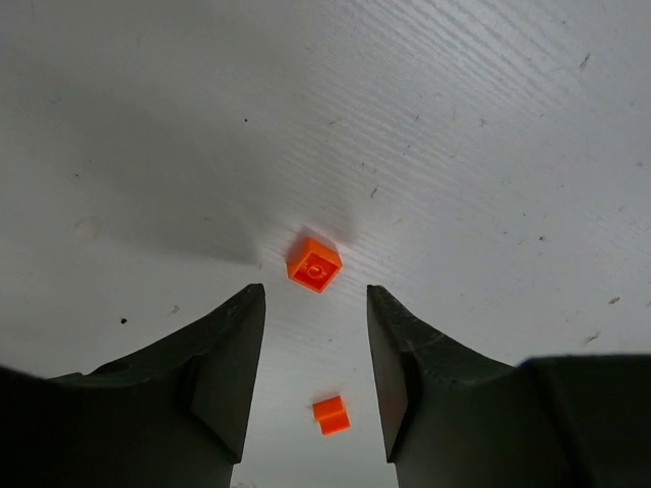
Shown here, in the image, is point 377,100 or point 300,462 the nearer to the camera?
point 377,100

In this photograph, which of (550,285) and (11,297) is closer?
(11,297)

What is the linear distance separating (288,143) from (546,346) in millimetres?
181

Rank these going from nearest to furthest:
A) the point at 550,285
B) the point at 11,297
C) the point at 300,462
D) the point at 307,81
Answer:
the point at 307,81, the point at 11,297, the point at 550,285, the point at 300,462

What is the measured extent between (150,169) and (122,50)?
0.119 feet

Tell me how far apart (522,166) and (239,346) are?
127 mm

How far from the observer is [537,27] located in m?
0.131

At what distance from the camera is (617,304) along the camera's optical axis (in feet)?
0.689

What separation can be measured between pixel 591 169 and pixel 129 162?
0.178m

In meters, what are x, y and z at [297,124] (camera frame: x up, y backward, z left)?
(0.042, -0.135, 0.010)

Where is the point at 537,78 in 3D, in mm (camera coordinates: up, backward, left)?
(61, -140, -74)

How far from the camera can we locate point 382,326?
101 millimetres

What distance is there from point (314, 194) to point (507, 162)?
77 mm

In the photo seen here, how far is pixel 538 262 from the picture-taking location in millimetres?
185

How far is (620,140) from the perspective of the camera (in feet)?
0.520

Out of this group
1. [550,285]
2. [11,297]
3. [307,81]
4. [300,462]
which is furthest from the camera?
[300,462]

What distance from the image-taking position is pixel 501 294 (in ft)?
0.628

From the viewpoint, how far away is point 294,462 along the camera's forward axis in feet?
0.768

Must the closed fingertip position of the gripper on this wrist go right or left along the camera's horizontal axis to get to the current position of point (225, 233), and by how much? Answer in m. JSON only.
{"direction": "left", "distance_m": 0.033}

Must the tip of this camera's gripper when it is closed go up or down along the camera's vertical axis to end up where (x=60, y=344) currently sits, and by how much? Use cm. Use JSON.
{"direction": "down", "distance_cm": 2.3}

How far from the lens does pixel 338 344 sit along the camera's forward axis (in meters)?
0.190

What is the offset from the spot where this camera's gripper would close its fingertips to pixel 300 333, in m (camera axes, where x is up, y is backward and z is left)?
(-0.022, -0.034, 0.007)

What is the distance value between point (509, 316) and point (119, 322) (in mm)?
182

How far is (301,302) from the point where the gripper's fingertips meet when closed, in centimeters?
2.6

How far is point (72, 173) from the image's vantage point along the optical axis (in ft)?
0.427

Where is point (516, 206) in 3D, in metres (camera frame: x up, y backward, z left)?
(0.018, -0.167, -0.079)

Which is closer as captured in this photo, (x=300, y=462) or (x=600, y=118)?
(x=600, y=118)
